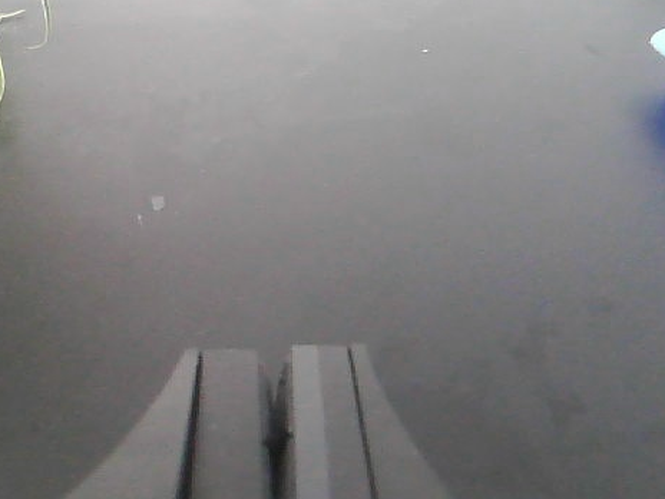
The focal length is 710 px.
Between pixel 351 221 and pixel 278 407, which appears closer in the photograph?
pixel 278 407

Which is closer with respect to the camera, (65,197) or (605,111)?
(65,197)

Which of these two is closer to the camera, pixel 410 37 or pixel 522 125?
pixel 522 125

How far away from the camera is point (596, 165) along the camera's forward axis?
0.424 m

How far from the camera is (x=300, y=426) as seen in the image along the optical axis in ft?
0.315

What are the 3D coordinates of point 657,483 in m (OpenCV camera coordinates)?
(0.111, 0.080, 0.258)

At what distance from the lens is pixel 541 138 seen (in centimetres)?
44.8

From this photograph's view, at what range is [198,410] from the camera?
0.103 m

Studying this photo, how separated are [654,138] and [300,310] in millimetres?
262

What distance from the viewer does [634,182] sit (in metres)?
0.410

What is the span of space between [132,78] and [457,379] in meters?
0.350

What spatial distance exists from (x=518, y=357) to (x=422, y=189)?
128 millimetres

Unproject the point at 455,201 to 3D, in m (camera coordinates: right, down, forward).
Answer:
(0.067, -0.027, 0.394)

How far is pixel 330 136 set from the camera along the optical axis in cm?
44.9

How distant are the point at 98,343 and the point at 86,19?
0.414 metres

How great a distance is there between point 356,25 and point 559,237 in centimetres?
31.1

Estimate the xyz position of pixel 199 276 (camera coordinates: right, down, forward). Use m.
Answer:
(-0.064, 0.013, 0.341)

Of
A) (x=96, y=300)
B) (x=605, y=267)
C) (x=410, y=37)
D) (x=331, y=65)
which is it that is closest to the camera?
(x=96, y=300)

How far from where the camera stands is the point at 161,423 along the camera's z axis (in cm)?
9.4

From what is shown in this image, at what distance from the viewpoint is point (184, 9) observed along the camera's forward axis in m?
0.632

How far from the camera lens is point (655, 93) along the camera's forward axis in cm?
49.5

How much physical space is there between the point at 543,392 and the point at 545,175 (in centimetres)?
16.4

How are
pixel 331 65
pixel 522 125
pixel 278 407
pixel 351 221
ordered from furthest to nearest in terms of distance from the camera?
pixel 331 65
pixel 522 125
pixel 351 221
pixel 278 407
